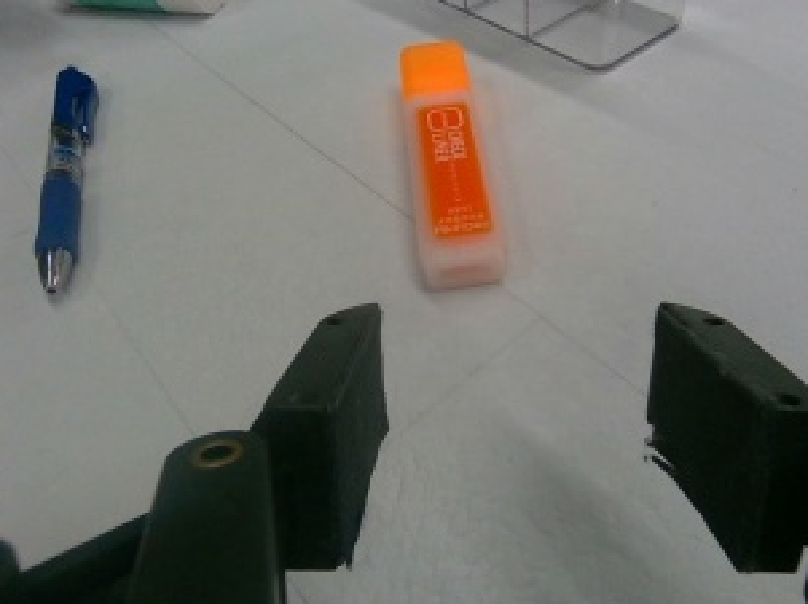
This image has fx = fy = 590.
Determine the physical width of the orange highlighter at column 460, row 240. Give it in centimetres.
2.3 cm
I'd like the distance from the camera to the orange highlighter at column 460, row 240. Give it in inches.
6.7 in
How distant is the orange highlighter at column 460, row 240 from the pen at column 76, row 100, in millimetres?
197 mm
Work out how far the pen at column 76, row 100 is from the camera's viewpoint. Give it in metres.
0.249 m
